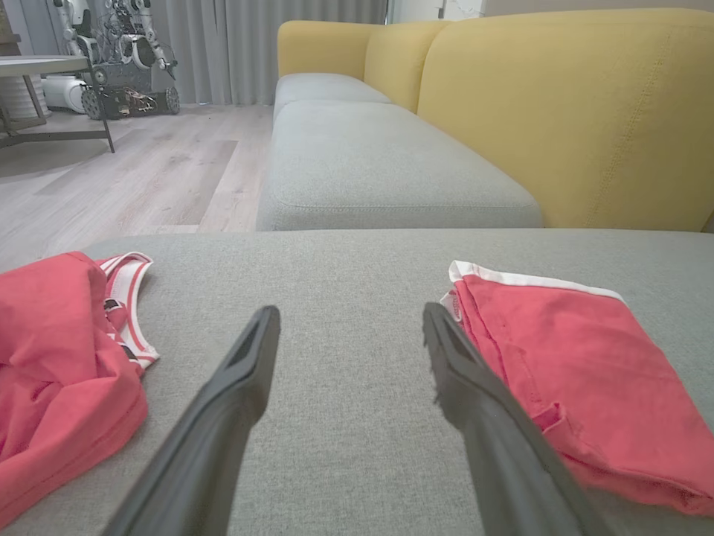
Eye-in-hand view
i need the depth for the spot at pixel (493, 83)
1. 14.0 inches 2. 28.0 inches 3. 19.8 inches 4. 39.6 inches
4
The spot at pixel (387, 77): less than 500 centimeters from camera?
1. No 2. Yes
2
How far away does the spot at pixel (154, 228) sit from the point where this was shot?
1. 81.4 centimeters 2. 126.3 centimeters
2
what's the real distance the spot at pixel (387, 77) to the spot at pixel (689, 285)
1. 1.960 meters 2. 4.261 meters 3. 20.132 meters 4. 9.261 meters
1
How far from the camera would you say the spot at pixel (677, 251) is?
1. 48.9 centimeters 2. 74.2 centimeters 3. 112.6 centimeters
1
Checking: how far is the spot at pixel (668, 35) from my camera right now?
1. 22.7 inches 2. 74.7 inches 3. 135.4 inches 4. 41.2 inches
1
